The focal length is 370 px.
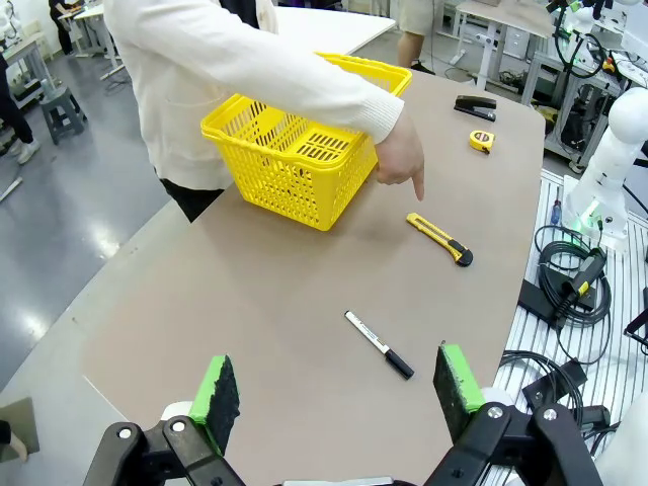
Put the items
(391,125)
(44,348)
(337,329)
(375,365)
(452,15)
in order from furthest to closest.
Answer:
(452,15), (44,348), (337,329), (375,365), (391,125)

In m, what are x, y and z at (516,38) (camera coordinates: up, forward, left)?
(2.202, 3.072, -2.071)

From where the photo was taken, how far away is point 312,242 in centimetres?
64.5

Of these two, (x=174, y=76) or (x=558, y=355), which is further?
(x=558, y=355)

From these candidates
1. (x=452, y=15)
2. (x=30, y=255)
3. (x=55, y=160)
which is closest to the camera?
(x=30, y=255)

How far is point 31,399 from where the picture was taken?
1.252m

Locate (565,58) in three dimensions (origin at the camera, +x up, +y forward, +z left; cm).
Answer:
(114.3, 166.8, -148.2)

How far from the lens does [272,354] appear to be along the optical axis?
20.37 inches

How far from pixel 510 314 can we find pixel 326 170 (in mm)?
375

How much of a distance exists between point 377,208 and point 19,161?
134.21 inches

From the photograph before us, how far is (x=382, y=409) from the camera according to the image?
0.462 meters

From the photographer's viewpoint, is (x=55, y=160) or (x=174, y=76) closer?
(x=174, y=76)

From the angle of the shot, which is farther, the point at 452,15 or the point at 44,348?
the point at 452,15

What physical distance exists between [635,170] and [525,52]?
2.257m

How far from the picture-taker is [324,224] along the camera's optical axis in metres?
0.626

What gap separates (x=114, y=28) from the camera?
452 mm

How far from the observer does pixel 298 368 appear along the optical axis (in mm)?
504

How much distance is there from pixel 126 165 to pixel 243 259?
218.7 centimetres

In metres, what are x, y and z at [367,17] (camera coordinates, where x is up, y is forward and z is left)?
(1.084, 1.501, -0.212)

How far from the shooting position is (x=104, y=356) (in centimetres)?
51.2

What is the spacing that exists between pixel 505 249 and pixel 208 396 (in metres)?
0.637

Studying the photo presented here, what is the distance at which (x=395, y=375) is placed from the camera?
1.613 ft

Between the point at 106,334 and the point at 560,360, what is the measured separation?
869mm
